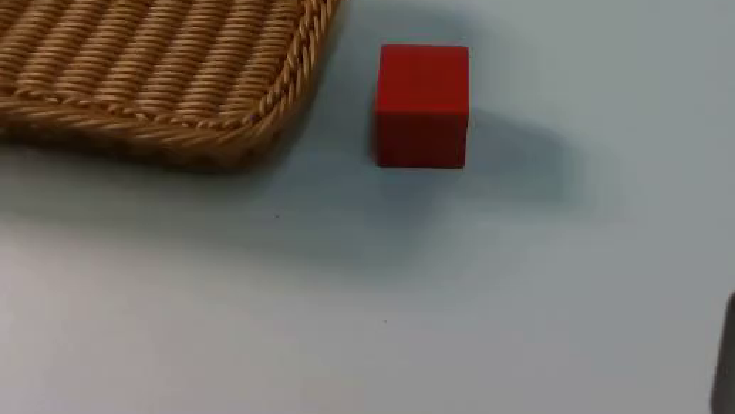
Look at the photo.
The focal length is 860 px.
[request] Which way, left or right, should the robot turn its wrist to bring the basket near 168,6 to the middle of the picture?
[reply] Left
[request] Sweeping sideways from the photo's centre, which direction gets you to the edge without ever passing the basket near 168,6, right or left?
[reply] Right
